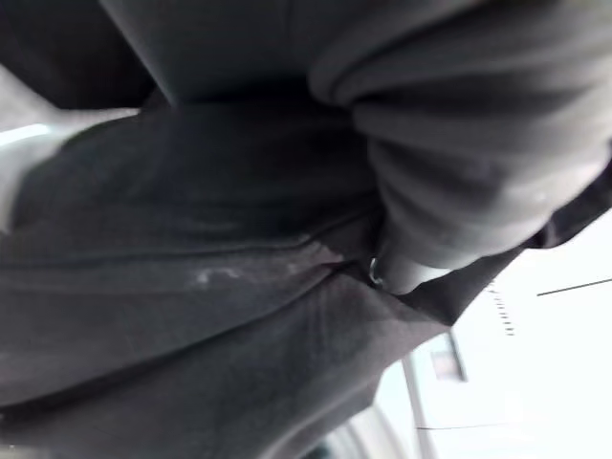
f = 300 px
Question: The spot at pixel <493, 265> nearer to the lens than the spot at pixel <346, 254>?
Answer: no

Question: Which is closest to the camera between the spot at pixel <369, 287> and the spot at pixel <114, 250>?
Answer: the spot at pixel <114, 250>

Question: In this picture, how far from the camera is the spot at pixel <70, 206> in millimeters?
Answer: ~88 mm

Question: Estimate the camera's range to the spot at pixel <186, 305>. Report lengths in millimeters.
Answer: ~82 mm

